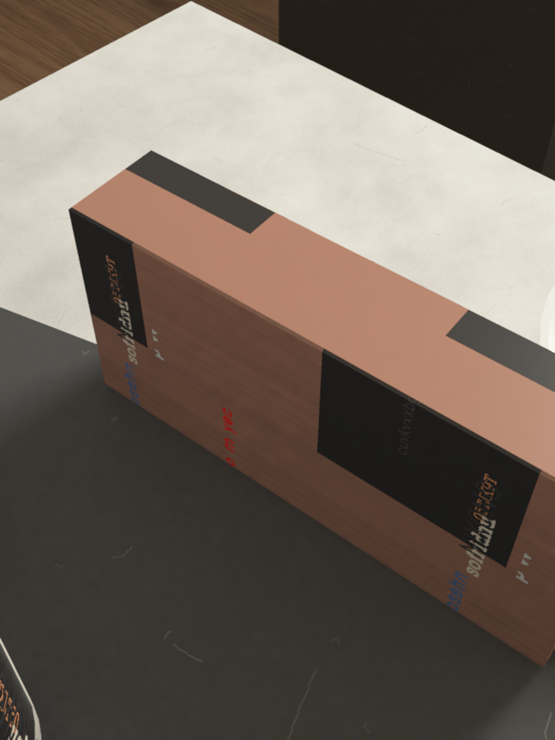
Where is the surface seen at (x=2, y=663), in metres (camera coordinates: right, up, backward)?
(-0.065, -0.070, -0.230)

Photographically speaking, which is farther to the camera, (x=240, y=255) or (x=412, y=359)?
(x=240, y=255)

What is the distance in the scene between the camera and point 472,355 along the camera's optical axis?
0.865ft

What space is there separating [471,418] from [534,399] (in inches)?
0.72

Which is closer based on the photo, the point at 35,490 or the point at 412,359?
the point at 412,359

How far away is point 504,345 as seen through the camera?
26.6 centimetres

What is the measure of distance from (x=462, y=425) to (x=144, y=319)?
11.9 cm

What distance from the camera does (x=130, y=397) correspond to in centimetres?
36.3

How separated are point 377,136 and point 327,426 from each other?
0.755 feet

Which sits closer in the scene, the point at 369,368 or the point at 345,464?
the point at 369,368

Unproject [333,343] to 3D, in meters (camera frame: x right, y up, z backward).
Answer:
(0.015, 0.007, -0.267)

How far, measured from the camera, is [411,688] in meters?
0.293

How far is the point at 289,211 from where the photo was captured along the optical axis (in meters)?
0.437

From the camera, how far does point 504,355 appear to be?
0.264 meters

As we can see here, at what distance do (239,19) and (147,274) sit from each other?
1885 mm

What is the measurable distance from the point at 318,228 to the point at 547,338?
13.5 cm

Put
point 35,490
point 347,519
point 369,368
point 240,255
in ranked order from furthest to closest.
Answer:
point 35,490
point 347,519
point 240,255
point 369,368

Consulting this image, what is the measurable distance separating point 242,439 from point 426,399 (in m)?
0.091

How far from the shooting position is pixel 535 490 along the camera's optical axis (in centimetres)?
24.4

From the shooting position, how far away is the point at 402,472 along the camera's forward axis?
278 millimetres

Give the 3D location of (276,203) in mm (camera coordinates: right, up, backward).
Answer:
(0, 76, -441)

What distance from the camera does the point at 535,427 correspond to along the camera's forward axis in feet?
0.813

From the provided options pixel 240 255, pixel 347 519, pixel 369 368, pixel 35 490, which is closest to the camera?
pixel 369 368
